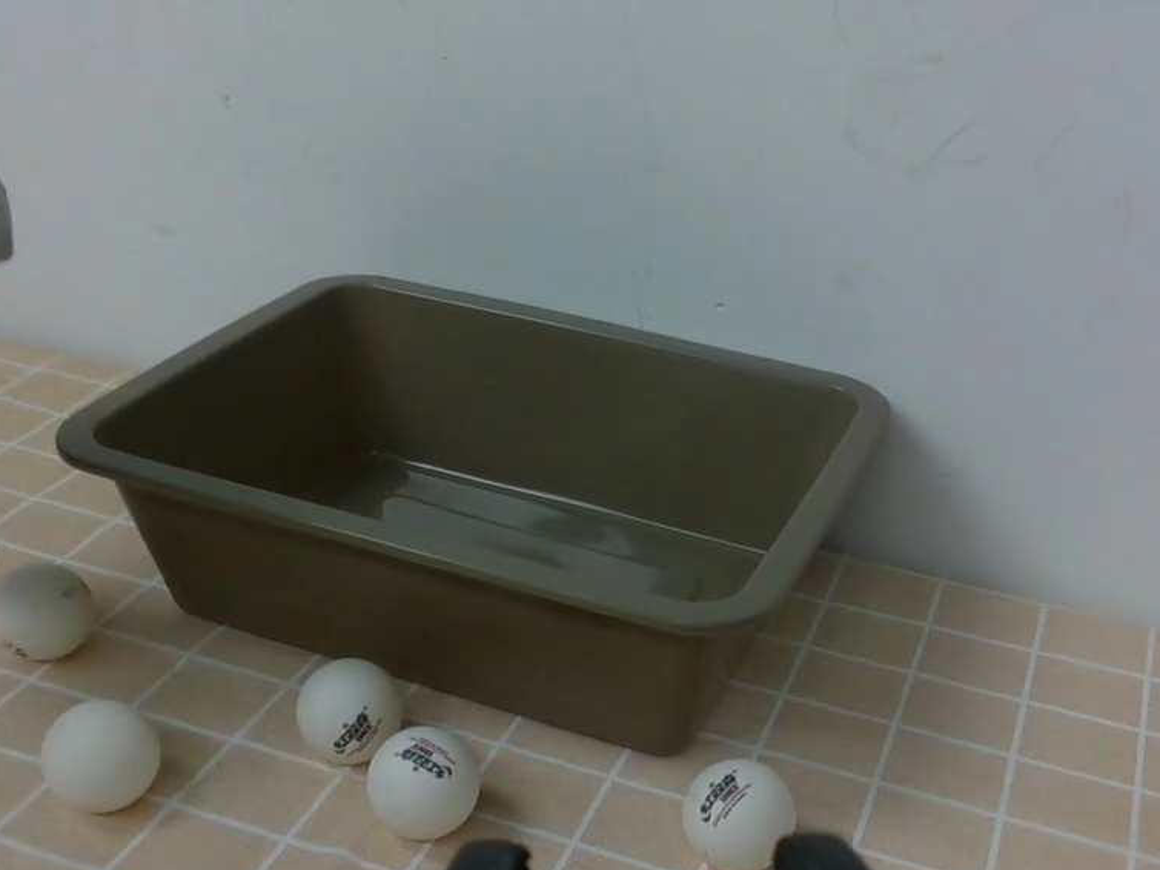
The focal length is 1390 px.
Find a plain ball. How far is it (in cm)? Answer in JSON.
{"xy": [100, 743], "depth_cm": 49.5}
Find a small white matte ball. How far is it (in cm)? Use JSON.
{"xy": [736, 796], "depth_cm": 48.0}
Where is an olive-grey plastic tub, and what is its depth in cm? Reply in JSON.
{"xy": [490, 494], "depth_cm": 72.1}
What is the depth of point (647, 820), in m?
0.522
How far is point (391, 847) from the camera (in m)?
0.504
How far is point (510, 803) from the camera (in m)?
0.526
